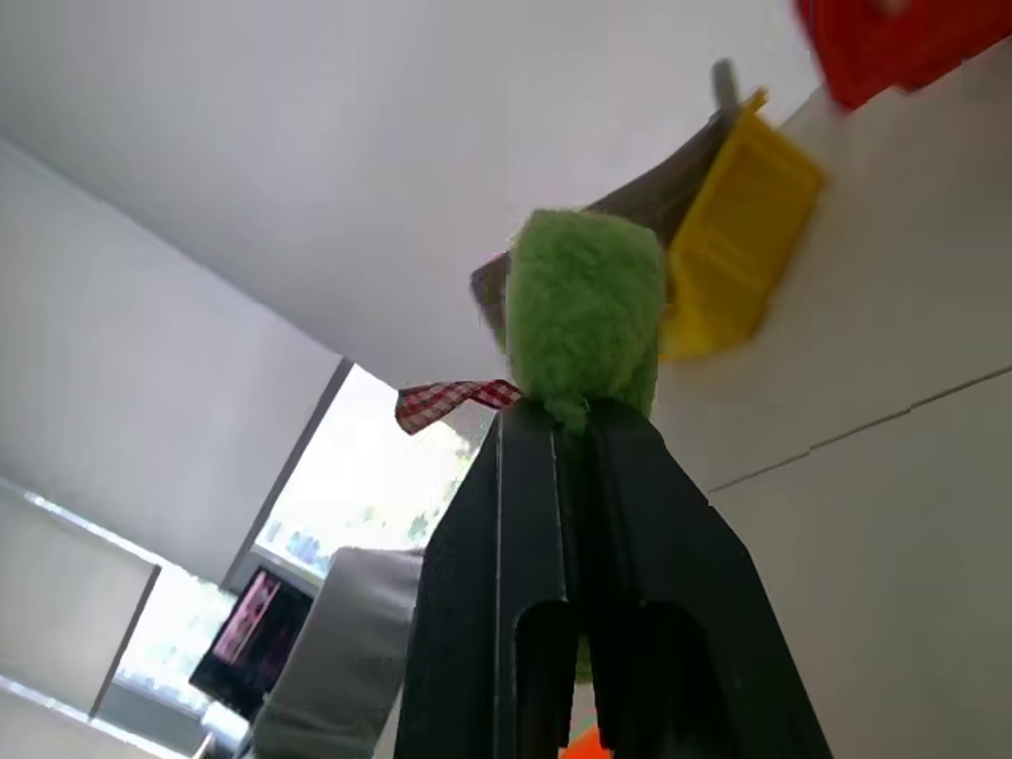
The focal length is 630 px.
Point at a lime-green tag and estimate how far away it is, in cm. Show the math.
Position in the image: (584, 324)
Opposite edges: (504, 314), (657, 329)
Apparent span = sqrt((657 - 504)^2 + (329 - 314)^2) = 154 px
Physical span ≈ 2.3 cm
Distance = focal length * physical span / apparent span = 630 * 2.3 / 154 = 9.4 cm
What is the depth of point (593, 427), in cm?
8.2
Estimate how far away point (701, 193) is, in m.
0.399
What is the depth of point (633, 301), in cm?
9.1
